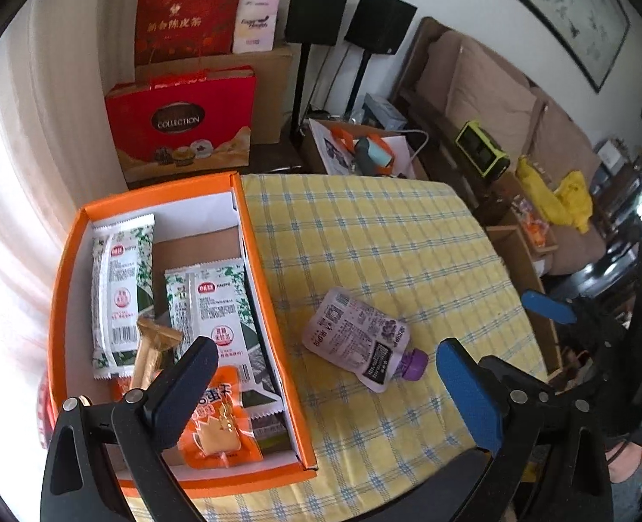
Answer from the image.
| the surface at (495,392) z-depth | 2.5 in. |
| the surface at (209,433) depth value | 5.6 in. |
| the surface at (162,214) camera depth | 9.2 in. |
| distance from camera to the surface at (284,183) | 13.7 in. |
| the surface at (213,368) depth | 3.8 in. |
| sensor-to-surface at (197,447) distance | 5.4 in. |
| the surface at (368,319) depth value | 9.5 in. |
